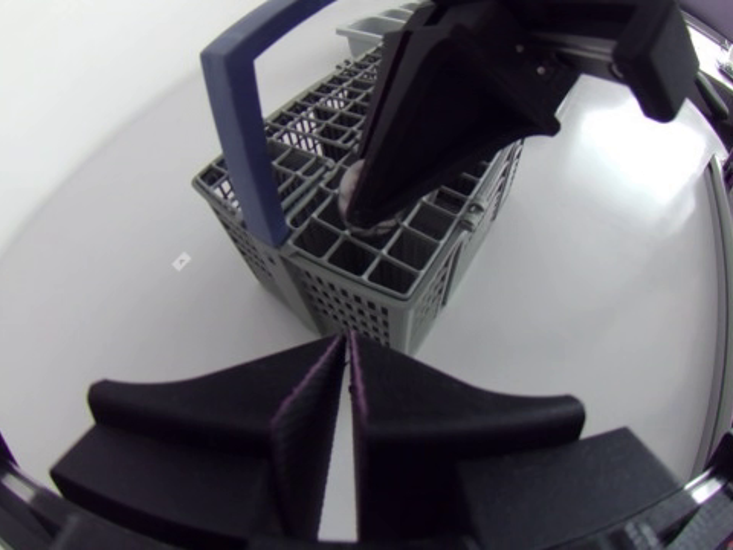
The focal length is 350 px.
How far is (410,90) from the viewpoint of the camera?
0.09m

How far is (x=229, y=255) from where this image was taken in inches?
11.81

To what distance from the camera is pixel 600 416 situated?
0.657 ft

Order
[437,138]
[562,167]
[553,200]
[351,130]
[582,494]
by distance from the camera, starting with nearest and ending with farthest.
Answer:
[582,494] < [437,138] < [351,130] < [553,200] < [562,167]

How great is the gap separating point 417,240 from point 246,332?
171mm

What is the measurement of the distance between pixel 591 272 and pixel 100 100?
733mm

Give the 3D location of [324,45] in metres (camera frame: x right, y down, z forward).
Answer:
(-0.077, -0.423, 0.536)

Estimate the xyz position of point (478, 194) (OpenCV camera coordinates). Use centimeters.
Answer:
(5.5, -3.9, 16.0)

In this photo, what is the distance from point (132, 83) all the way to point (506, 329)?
2.210 feet

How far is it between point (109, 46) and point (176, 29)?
0.458 ft

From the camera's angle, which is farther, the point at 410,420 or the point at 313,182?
the point at 313,182

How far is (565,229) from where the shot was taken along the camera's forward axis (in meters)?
0.29

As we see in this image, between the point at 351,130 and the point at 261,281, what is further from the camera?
the point at 261,281

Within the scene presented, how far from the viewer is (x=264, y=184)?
0.415 feet

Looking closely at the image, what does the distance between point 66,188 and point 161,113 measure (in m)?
0.21

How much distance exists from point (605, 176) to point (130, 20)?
75.0cm

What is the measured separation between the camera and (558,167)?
331mm

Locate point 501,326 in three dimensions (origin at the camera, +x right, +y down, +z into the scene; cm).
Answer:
(10.2, 4.0, 24.7)

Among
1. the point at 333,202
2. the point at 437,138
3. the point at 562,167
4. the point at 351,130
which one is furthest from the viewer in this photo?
the point at 562,167

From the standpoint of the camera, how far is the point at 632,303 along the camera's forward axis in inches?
9.53

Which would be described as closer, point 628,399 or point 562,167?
point 628,399

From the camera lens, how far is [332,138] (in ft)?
0.65

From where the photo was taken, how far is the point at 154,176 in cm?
37.6
